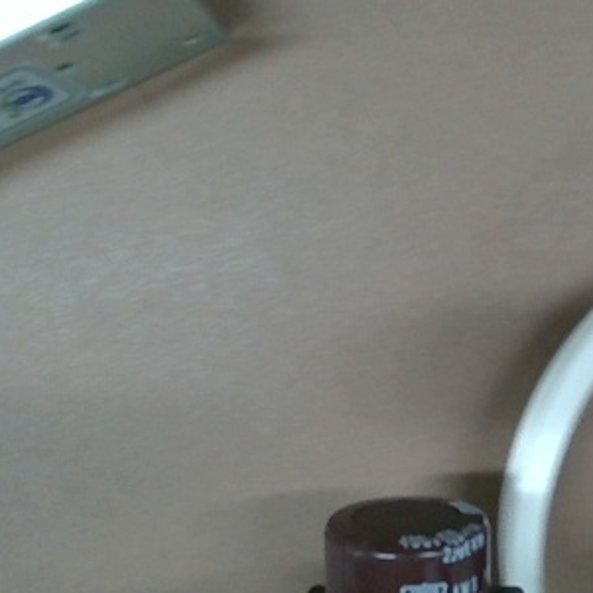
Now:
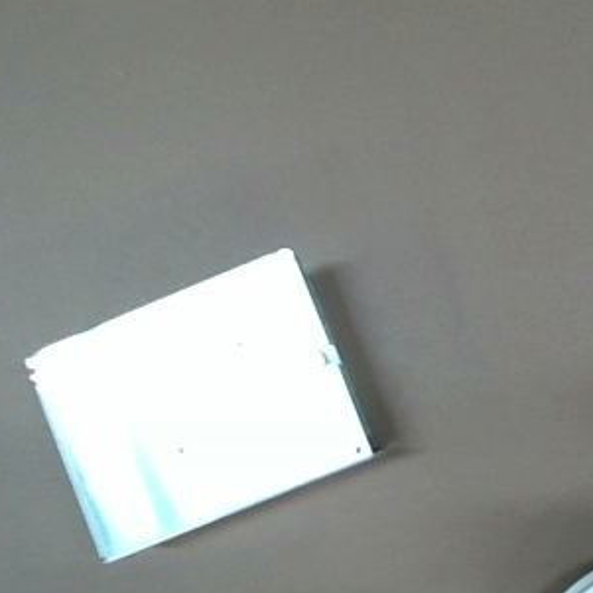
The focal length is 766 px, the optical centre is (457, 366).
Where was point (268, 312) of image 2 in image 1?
out of view
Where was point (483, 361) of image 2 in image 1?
out of view
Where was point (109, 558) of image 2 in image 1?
out of view
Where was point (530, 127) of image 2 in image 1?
out of view
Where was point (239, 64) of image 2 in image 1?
out of view
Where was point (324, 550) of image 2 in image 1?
[113, 256]
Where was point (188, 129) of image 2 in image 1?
out of view
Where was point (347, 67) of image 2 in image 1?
out of view
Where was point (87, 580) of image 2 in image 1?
out of view
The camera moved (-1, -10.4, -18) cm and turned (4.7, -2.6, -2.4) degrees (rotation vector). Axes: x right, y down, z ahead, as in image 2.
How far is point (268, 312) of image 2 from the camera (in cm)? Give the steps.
In image 1: out of view, so can't triangulate
Estimated depth ≈ 33.1 cm
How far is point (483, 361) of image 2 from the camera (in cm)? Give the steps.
In image 1: out of view, so can't triangulate
Estimated depth ≈ 36.6 cm
